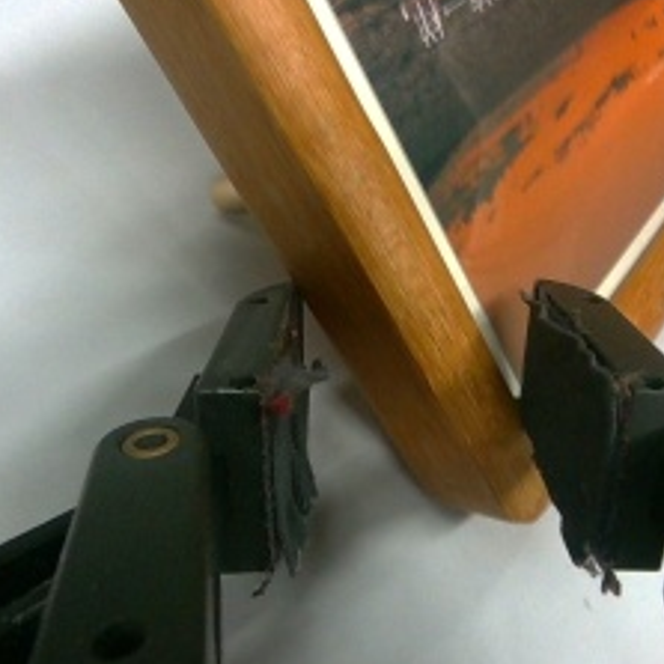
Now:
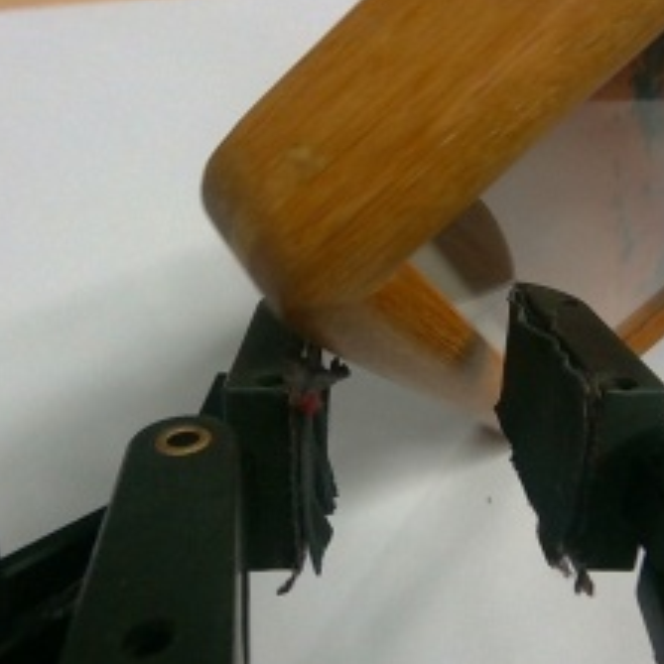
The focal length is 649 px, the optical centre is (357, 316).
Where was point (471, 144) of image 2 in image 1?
moved
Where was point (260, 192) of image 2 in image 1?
moved
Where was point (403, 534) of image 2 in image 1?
hidden
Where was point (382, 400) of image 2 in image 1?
hidden
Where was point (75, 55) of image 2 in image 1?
out of view
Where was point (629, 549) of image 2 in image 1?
on the gripper
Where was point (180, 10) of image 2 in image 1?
out of view
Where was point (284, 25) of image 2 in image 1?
out of view
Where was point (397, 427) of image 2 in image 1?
hidden
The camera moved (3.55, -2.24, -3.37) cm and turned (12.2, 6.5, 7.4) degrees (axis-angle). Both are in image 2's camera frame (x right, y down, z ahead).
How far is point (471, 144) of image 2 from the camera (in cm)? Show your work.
In image 1: it moved, so can't triangulate
Depth ≈ 6.8 cm
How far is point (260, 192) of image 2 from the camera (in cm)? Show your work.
In image 1: it moved, so can't triangulate
Depth ≈ 7.0 cm
